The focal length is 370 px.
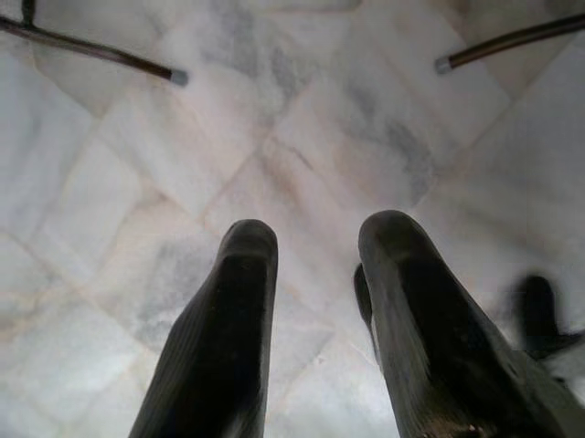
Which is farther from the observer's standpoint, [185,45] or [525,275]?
[185,45]

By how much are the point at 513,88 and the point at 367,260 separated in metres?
0.689

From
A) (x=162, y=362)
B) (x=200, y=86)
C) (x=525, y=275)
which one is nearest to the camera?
(x=162, y=362)

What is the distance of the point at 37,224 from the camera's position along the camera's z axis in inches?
28.24

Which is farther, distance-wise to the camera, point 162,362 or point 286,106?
point 286,106

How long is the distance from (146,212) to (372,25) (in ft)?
1.749

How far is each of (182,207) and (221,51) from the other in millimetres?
298

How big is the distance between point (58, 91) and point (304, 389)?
73.8cm

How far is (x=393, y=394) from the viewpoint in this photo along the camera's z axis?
77 mm

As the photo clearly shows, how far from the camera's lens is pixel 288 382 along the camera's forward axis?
65.7cm

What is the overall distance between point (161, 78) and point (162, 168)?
0.162 metres

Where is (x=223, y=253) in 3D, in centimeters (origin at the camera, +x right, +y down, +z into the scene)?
(-1.7, 0.8, 8.5)

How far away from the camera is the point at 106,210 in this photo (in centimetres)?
70.2

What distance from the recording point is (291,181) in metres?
0.664

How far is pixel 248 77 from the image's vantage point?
675 millimetres

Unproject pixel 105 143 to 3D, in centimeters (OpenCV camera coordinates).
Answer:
(-36.4, -14.3, 70.4)

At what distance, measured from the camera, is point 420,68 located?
0.643m

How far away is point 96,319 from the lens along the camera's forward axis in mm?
703

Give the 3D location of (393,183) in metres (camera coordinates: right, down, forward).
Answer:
(0.171, -0.060, 0.644)

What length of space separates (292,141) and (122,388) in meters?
0.564

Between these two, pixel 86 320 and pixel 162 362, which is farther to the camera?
pixel 86 320

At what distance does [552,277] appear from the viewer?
617mm

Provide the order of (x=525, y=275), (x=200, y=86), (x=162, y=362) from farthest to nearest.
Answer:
(x=200, y=86)
(x=525, y=275)
(x=162, y=362)
